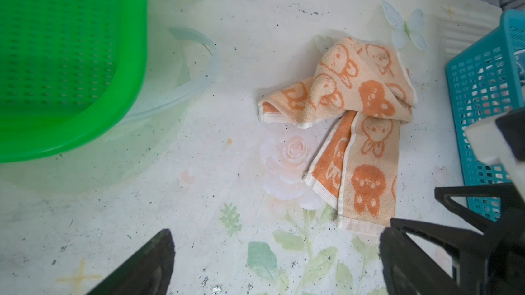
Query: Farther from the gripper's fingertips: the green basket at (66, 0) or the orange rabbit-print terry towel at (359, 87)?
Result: the green basket
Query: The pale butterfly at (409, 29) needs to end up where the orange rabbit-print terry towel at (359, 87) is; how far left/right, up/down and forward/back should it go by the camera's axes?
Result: left: 13.1 cm; down: 11.7 cm; back: 9.8 cm
